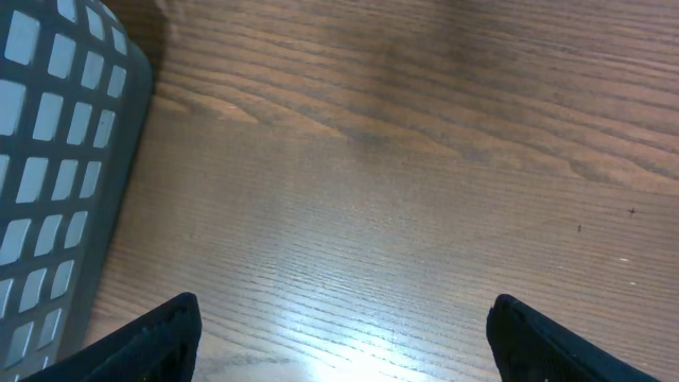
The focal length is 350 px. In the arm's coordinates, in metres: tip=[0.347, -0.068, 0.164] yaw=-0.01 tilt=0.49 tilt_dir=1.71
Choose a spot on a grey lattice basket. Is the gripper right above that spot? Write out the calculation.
Grey lattice basket: pixel (74, 67)
Spot straight below the gripper: (358, 241)
Gap right in the picture ≈ -0.164 m
Gap up in the picture ≈ 0.107 m
Picture right, in the arm's axes = (cos(yaw), sin(yaw)) = (cos(-0.01), sin(-0.01)) = (1.000, -0.010)
Picture up, in the arm's axes = (-sin(yaw), cos(yaw)) = (0.010, 1.000)
Move = gap right * picture right + gap up * picture up = -0.164 * (1.000, -0.010) + 0.107 * (0.010, 1.000) = (-0.163, 0.109) m
Target = tip + move = (0.347, -0.068) + (-0.163, 0.109) = (0.184, 0.041) m
Length of the move = sqrt((-0.163)^2 + 0.109^2) = 0.196 m
Lined up (within 0.02 m)? 0.196 >= 0.02, so no
